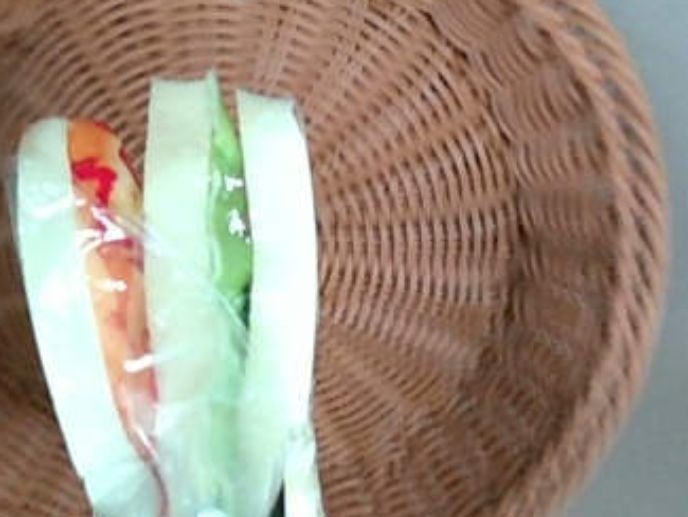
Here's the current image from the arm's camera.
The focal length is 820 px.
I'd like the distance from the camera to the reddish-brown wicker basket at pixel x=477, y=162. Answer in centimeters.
30.2 centimeters
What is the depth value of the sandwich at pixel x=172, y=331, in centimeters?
13.3 centimeters
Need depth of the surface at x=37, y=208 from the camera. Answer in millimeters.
142 millimeters
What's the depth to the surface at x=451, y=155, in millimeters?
299 millimeters
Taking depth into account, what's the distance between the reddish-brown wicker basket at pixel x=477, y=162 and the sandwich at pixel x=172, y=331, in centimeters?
19.1 centimeters
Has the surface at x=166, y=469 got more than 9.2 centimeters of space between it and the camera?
Yep
